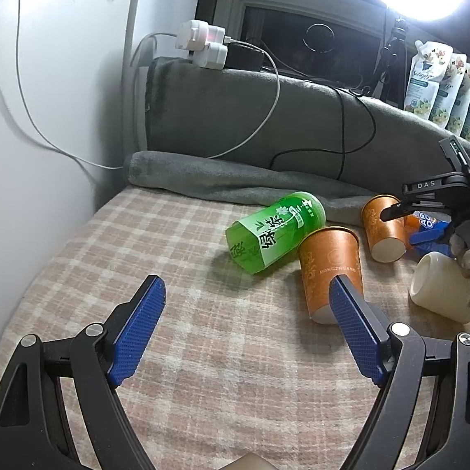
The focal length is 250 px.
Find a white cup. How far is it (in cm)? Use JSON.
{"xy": [444, 293], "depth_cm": 21.7}
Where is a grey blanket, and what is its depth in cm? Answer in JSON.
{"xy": [236, 180], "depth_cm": 38.3}
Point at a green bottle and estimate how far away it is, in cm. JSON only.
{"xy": [277, 231], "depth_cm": 25.9}
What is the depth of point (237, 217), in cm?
36.4
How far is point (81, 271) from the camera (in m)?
0.228
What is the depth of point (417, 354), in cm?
5.6
